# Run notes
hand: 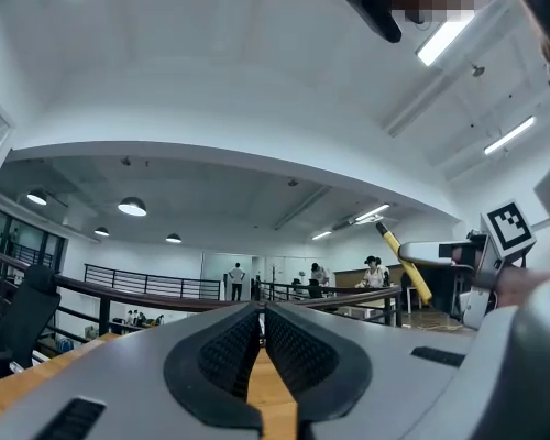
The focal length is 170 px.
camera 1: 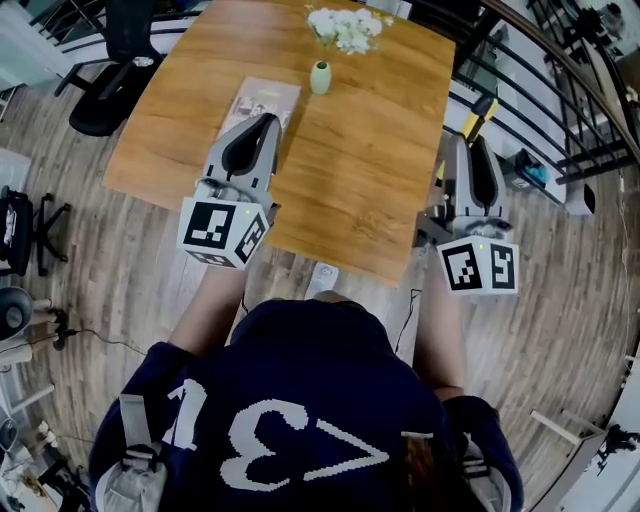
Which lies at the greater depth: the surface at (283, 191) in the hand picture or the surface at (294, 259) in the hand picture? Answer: The surface at (294, 259) in the hand picture
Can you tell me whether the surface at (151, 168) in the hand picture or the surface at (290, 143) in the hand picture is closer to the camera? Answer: The surface at (290, 143) in the hand picture
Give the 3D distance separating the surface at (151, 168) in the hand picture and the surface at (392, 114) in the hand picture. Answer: Approx. 17.5 ft
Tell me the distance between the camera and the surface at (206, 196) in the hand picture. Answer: Approx. 15.7 ft
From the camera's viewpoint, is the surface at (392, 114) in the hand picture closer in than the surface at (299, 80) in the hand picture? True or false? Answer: False
